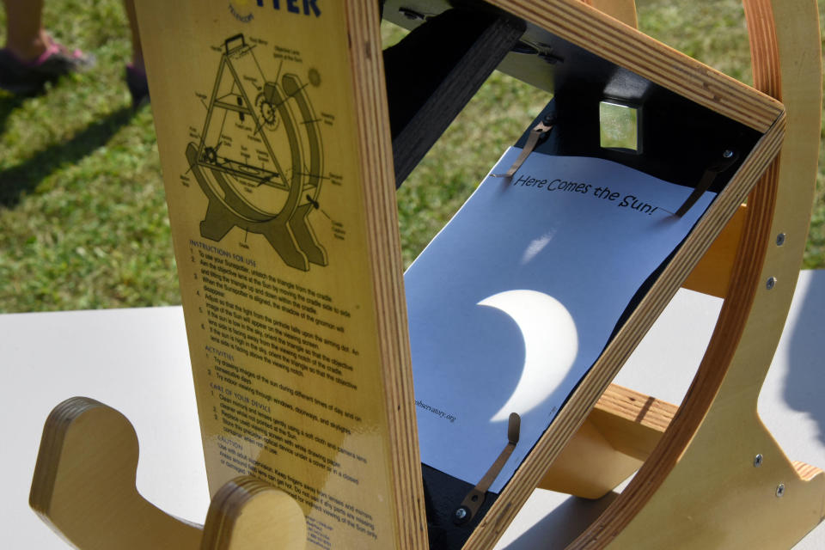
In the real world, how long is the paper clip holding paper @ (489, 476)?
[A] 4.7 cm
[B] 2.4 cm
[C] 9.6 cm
[A]

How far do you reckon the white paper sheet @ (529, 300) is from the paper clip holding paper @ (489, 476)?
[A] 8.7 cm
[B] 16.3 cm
[A]

